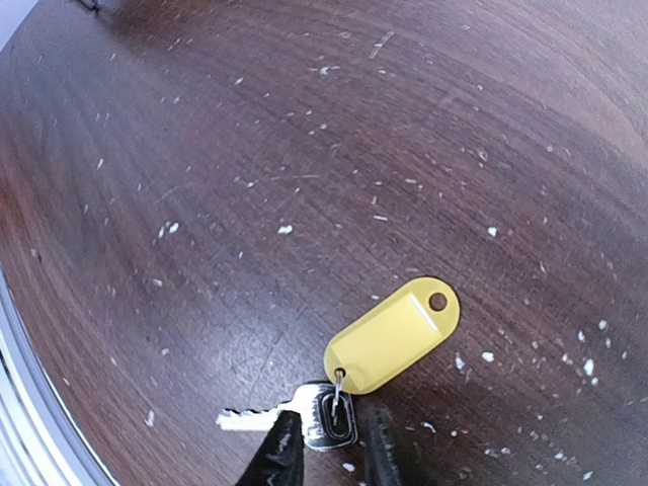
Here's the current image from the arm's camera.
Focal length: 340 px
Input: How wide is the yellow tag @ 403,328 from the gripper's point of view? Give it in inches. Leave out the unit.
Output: 0.9
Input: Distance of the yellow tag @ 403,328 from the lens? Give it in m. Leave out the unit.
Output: 0.107
